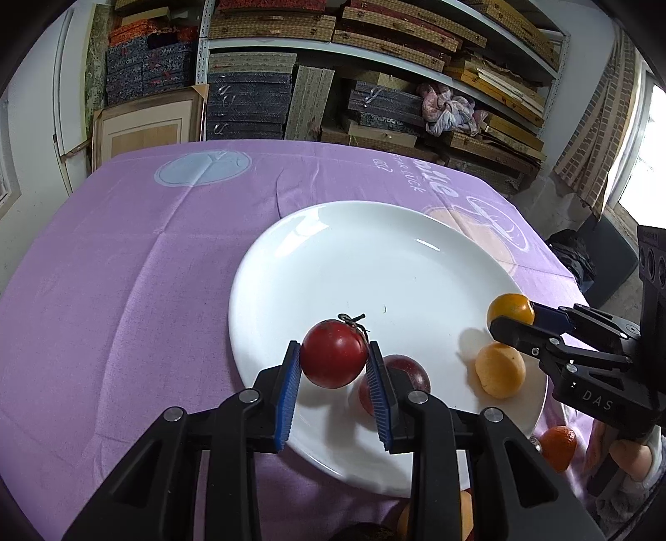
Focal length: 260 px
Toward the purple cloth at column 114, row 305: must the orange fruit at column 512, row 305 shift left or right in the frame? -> Left
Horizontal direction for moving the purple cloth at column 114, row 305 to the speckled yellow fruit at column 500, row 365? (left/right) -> Right
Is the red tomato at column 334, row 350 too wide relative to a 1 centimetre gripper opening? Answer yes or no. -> Yes
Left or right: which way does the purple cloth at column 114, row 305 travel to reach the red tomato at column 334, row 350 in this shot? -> Right
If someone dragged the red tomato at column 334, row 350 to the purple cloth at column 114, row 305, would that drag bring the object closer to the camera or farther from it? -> Farther
